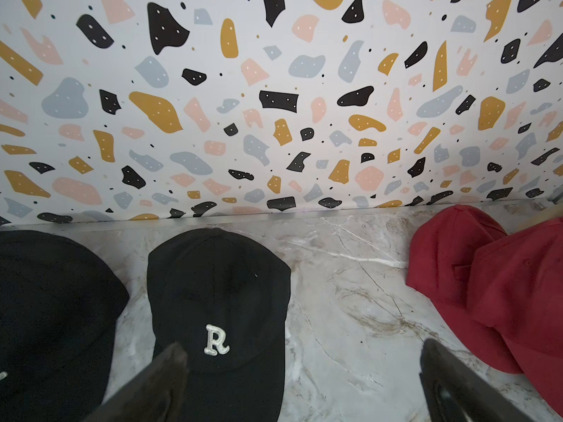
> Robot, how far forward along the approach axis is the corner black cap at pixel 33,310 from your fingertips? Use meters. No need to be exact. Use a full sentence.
The approach depth from the fingertips to the corner black cap at pixel 33,310 is about 0.12 m.
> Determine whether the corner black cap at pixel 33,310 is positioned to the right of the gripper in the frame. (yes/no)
No
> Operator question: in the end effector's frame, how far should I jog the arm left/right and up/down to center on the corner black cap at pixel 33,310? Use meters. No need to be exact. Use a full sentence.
To line the gripper up with the corner black cap at pixel 33,310 in its own frame, it should move 0.28 m to the left and 0.10 m down.
